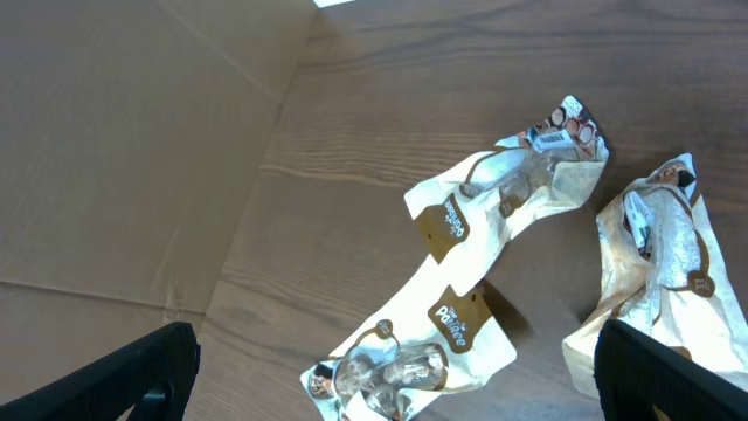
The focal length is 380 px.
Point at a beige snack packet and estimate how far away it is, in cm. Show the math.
Location: (526, 180)
Opposite edges: (428, 246), (603, 144)
Size in pixels = √((603 − 428)² + (246 − 144)²) = 203 px
Actual size ≈ 20.7 cm
Depth = focal length × actual size ÷ size in pixels = 380 × 20.7 ÷ 203 = 38.7 cm
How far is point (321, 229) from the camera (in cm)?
54.8
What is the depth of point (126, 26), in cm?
48.0
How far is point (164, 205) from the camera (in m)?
0.54
